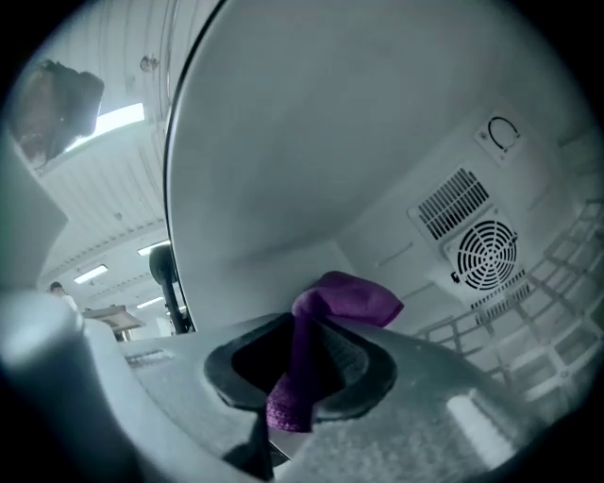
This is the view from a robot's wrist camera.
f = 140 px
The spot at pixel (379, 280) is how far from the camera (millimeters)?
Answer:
~191mm
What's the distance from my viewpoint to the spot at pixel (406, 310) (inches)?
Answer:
~6.6in
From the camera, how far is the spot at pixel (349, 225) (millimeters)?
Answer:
~207mm
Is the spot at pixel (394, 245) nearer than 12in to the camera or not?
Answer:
yes
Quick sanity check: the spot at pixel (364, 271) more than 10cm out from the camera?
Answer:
yes
